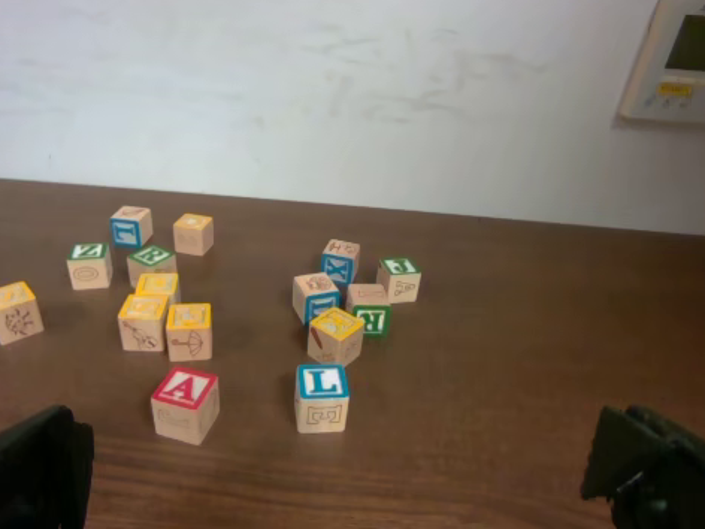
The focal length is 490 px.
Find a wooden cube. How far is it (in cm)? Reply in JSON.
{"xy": [187, 393], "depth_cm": 28.6}
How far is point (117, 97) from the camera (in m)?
0.577
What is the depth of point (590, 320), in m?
0.447
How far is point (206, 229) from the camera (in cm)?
48.8
